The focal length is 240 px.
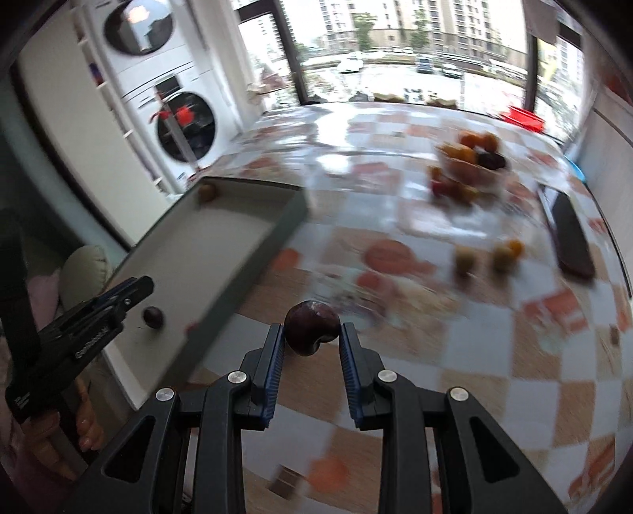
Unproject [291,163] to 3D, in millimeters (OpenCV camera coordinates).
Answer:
(-31, -176, 373)

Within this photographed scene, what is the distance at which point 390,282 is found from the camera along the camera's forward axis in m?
0.21

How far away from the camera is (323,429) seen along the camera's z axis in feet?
0.50

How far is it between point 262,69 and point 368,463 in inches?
72.50

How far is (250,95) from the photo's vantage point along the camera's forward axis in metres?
1.31

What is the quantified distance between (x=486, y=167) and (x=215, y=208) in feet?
1.28

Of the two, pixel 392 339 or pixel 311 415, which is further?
pixel 392 339

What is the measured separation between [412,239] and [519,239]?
5.38 inches

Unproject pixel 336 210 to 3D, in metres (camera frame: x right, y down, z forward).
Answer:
(0.030, -0.071, 0.281)

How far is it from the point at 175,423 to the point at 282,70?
1.89m

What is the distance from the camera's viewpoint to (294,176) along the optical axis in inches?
13.63

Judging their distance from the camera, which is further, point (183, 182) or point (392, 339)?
point (183, 182)

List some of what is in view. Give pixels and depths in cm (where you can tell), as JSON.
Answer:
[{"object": "black phone", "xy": [570, 233]}, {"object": "tray", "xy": [237, 253], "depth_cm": 27.3}, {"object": "dark plum", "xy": [311, 326], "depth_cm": 11.6}]

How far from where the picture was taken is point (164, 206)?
0.96m

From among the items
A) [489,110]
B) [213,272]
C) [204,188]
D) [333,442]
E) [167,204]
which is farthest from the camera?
[489,110]

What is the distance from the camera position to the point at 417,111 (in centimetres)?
42.4

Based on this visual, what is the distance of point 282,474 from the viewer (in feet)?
0.44

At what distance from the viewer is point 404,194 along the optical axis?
10.80 inches
